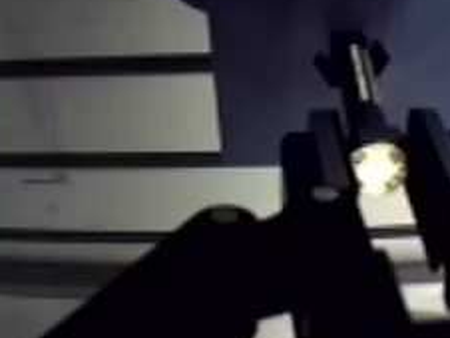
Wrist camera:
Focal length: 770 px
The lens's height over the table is 236 millimeters.
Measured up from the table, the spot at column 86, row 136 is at 0 millimeters.
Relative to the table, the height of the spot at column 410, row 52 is 70 millimeters.
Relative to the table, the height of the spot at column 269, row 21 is 70 millimeters.
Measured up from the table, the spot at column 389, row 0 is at 70 millimeters.
